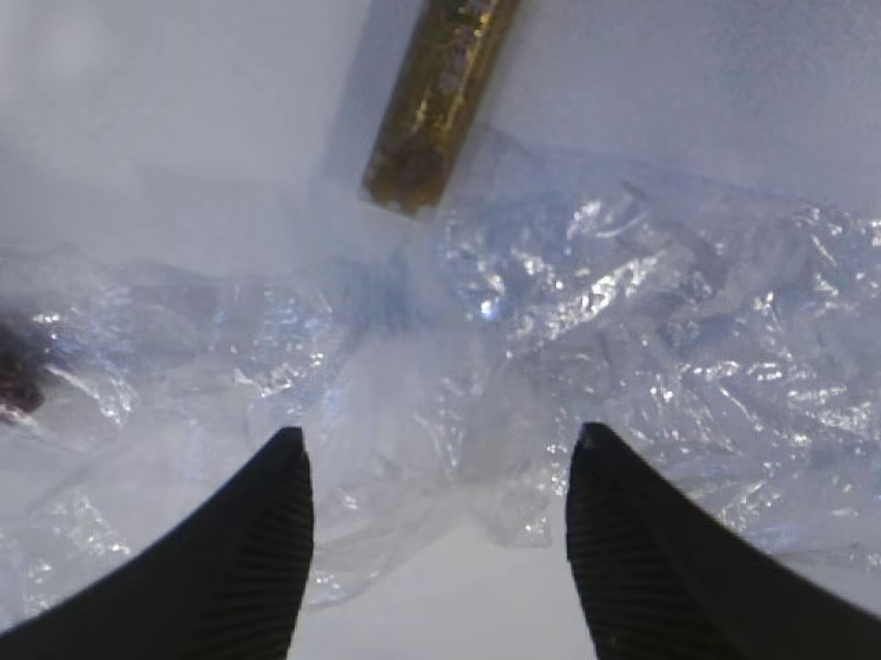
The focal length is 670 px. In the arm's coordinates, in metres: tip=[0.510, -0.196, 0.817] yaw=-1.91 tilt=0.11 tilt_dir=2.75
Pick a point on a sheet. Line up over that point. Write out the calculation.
Sheet: pixel (551, 344)
Spot straight below the gripper: (435, 364)
Error right in the image ≈ 0.024 m
Error up in the image ≈ 0.004 m
Image right, in the arm's axes = (cos(yaw), sin(yaw)) = (cos(-1.91), sin(-1.91)) = (-0.333, -0.943)
Image up, in the arm's axes = (-sin(yaw), cos(yaw)) = (0.943, -0.333)
Move = error right × image right + error up × image up = 0.024 × (-0.333, -0.943) + 0.004 × (0.943, -0.333) = (-0.004, -0.024) m
Goal = tip + move = (0.510, -0.196) + (-0.004, -0.024) = (0.506, -0.220) m
Length of the move = √((-0.004)² + (-0.024)²) = 0.024 m
Lined up before the move (within 0.02 m)? 0.024 ≥ 0.02, so no
